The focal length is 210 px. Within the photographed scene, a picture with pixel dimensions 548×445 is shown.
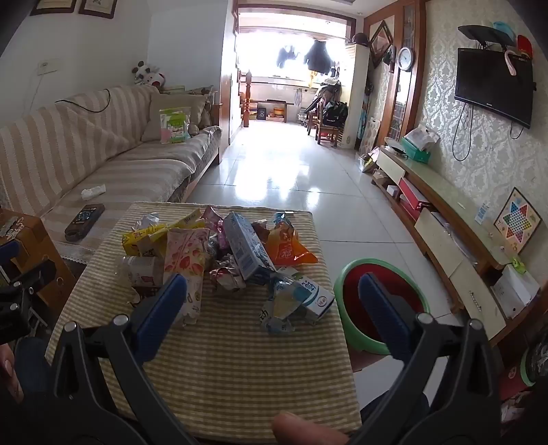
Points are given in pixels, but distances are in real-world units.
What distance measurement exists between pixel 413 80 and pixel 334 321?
91.04 inches

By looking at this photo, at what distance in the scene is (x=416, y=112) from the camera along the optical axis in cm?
159.9

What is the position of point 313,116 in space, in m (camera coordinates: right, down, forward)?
(0.697, -1.694, 3.317)

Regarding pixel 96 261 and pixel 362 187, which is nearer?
pixel 96 261

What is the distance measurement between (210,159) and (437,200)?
63.56 inches

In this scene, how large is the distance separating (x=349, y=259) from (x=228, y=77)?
2193 millimetres

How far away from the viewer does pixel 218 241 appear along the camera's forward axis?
16.16 inches

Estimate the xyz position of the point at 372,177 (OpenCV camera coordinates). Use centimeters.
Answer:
(100.8, -38.2, 195.2)

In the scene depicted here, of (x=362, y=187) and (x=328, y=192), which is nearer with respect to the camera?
(x=328, y=192)

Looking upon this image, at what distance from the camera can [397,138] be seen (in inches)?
75.97

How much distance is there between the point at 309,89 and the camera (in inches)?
157.85

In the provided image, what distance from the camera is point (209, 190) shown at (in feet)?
5.179

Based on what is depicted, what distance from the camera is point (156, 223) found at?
0.435m

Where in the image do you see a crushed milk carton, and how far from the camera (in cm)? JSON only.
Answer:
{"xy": [301, 301], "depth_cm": 29.9}

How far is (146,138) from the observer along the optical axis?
1329 millimetres

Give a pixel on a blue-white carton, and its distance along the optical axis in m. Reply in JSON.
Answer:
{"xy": [250, 250], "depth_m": 0.337}

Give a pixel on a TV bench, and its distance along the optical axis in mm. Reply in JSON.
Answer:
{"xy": [445, 223], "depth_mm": 971}

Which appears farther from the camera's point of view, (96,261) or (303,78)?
(303,78)

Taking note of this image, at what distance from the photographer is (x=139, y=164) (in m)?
0.956

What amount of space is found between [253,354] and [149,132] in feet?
5.369
